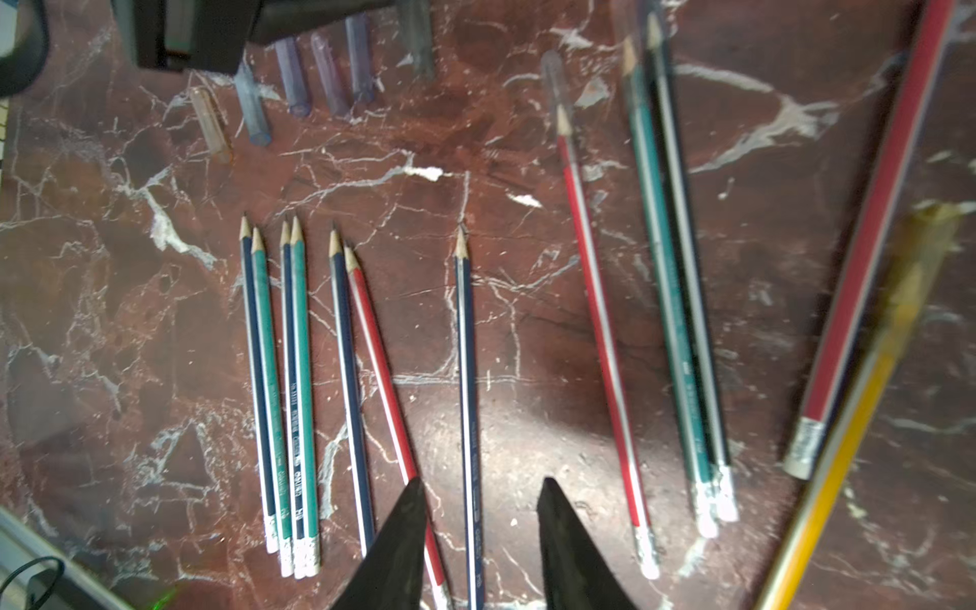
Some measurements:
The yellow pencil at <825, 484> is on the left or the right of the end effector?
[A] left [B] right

B

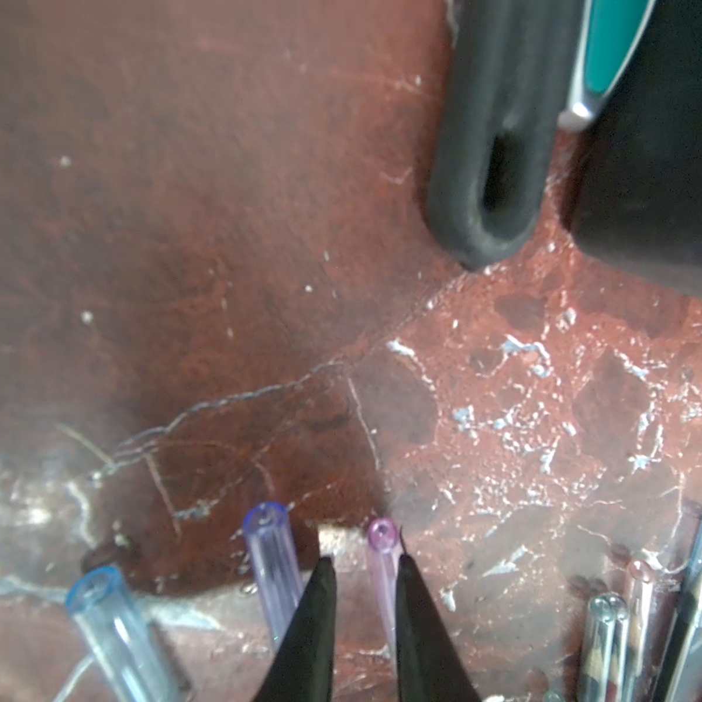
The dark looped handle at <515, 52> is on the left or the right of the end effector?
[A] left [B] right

B

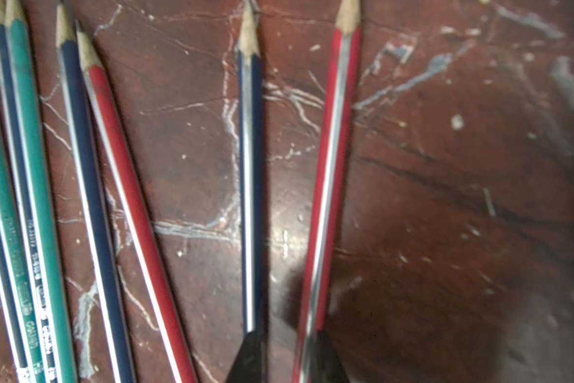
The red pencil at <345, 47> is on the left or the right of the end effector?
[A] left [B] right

B

